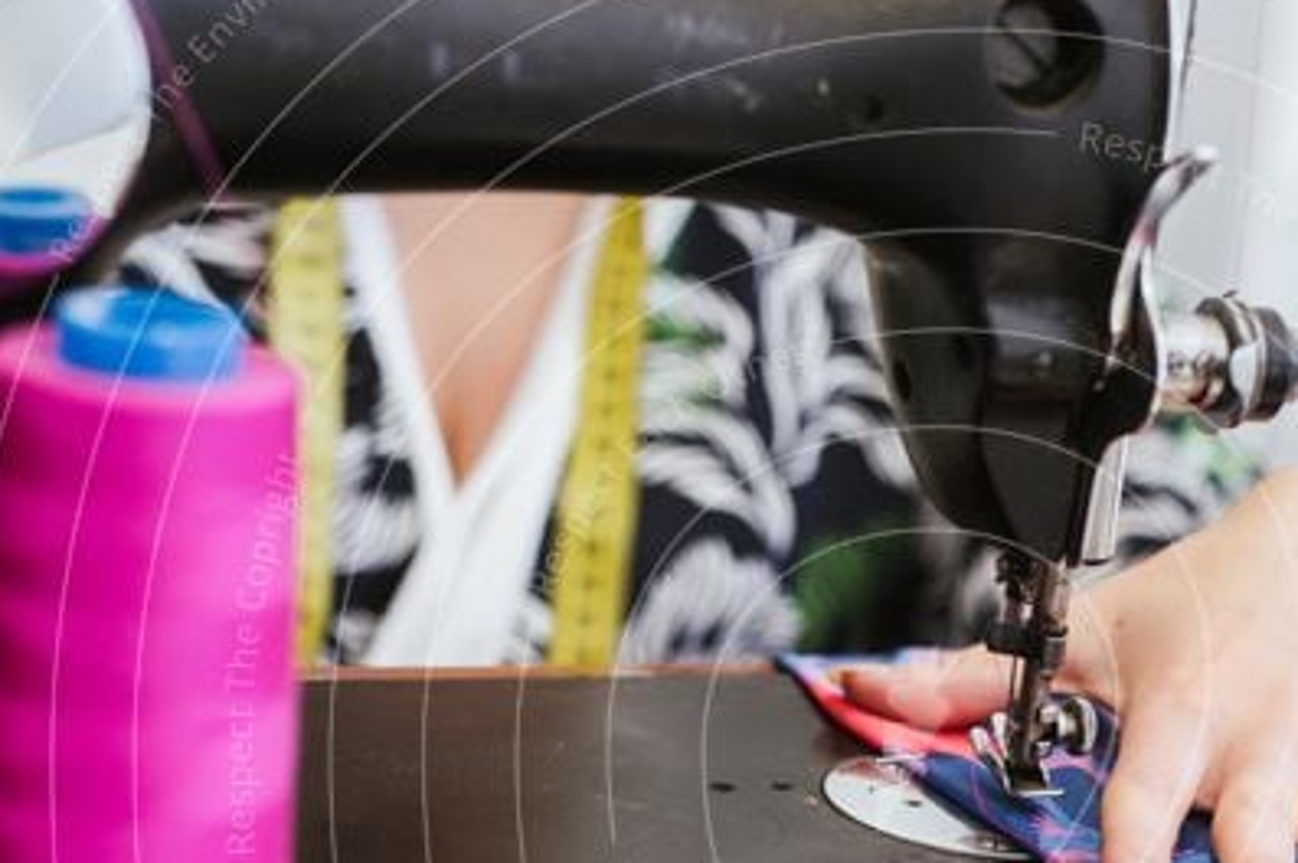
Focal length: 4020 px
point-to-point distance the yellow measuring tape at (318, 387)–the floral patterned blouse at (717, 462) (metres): 0.111
